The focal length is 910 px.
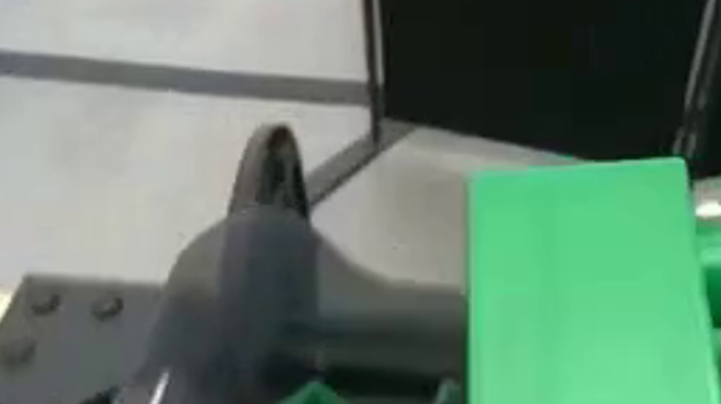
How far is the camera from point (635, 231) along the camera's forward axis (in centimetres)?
8.1

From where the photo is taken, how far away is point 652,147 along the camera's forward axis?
1.433 meters

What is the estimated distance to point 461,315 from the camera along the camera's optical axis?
10.27 inches

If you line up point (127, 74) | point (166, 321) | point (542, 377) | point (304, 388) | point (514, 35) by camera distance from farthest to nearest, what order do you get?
point (127, 74), point (514, 35), point (304, 388), point (166, 321), point (542, 377)

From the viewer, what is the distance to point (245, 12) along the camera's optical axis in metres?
1.865

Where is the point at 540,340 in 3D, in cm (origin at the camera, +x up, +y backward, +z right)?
(-1.2, -7.7, 1.6)

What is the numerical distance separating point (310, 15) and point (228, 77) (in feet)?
0.754

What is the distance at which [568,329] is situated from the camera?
0.077 metres

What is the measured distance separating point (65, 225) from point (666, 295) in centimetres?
149.3

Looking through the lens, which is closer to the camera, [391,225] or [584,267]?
[584,267]

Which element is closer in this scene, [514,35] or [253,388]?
[253,388]

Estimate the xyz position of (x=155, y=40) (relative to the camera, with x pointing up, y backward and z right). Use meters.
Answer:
(0.295, -1.816, -0.367)

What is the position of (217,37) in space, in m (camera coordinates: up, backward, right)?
(0.303, -1.811, -0.256)

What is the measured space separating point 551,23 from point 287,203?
111.5 cm

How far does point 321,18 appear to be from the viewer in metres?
1.835

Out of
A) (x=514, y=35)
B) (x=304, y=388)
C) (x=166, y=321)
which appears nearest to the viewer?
(x=166, y=321)

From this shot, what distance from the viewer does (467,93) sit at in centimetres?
150.0

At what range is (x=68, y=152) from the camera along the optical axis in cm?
161.3

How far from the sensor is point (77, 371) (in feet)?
0.938

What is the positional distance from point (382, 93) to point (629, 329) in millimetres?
1505

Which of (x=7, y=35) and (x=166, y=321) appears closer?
(x=166, y=321)

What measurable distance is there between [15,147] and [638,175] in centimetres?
165.6

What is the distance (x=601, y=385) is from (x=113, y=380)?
0.230 meters
